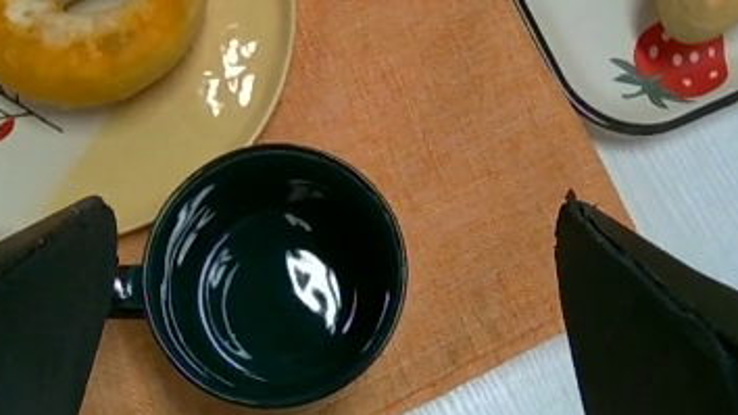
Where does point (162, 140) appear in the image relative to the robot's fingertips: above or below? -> above
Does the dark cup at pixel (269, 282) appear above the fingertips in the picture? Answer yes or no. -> no
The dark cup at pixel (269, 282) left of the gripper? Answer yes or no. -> yes
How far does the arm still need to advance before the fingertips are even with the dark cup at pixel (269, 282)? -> 8.6 cm
